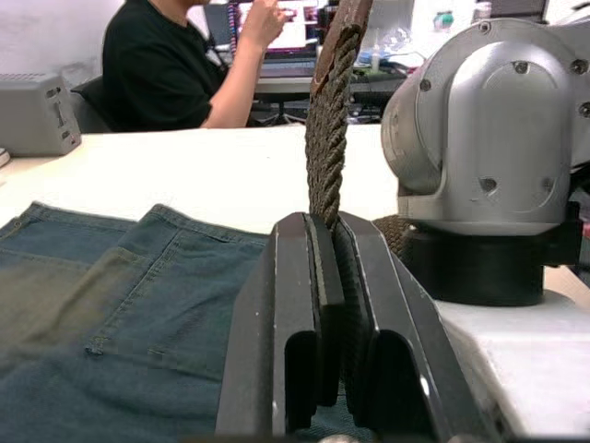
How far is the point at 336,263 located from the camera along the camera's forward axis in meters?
0.071

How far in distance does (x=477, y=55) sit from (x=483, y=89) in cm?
1.3

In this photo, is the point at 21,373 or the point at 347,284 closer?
the point at 347,284

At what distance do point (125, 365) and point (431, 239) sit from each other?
221 mm

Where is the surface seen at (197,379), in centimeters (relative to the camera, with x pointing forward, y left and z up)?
(24.4, 6.5, -10.7)

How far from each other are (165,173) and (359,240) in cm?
52.8

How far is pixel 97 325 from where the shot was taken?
11.12 inches

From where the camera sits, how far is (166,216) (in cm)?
40.9

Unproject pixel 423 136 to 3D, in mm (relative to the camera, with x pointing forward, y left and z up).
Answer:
(139, -49, 32)

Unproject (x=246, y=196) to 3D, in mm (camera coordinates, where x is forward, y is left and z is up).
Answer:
(483, 64, 33)

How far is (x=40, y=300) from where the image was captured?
1.026ft

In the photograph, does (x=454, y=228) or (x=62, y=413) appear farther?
(x=62, y=413)

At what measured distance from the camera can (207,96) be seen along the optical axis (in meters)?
0.887

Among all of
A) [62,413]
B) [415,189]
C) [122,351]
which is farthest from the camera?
[122,351]

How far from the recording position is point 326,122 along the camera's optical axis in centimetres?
9.7

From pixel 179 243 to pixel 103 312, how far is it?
10.5 cm

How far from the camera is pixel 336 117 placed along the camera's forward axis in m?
0.092

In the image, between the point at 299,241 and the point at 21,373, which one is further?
the point at 21,373

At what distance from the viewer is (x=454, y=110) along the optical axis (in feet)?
0.430

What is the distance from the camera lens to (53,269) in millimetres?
349

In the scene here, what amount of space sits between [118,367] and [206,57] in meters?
0.911

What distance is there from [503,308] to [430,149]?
0.066 m

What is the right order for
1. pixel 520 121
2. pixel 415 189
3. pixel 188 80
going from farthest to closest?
pixel 188 80 > pixel 415 189 > pixel 520 121
